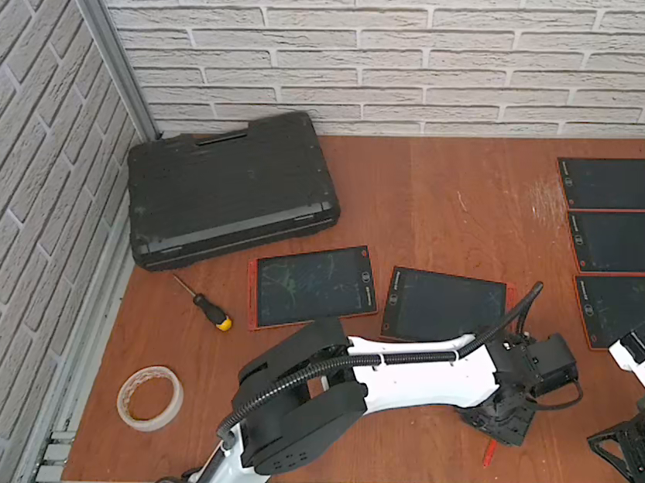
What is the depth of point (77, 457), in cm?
82.4
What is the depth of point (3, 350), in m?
0.796
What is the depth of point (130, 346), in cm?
93.1
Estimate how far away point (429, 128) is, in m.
1.256
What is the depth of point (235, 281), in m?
1.009
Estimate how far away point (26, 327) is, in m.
0.851
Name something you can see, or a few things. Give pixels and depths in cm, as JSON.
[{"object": "black screwdriver", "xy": [223, 323], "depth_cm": 93.3}, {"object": "white tape roll", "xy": [139, 375], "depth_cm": 87.9}, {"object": "black plastic tool case", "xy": [267, 179], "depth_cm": 108.0}]
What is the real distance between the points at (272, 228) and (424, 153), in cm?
37.9
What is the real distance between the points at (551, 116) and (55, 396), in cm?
108.3
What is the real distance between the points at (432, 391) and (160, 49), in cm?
88.9
